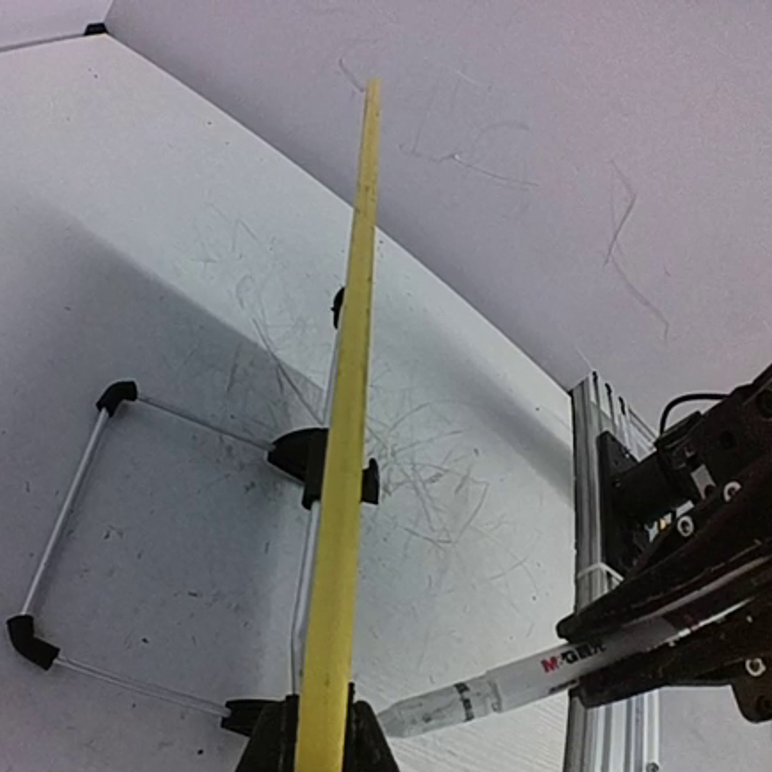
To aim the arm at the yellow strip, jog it 0.0 cm right and 2.9 cm up.
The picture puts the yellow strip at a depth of 7.0 cm.
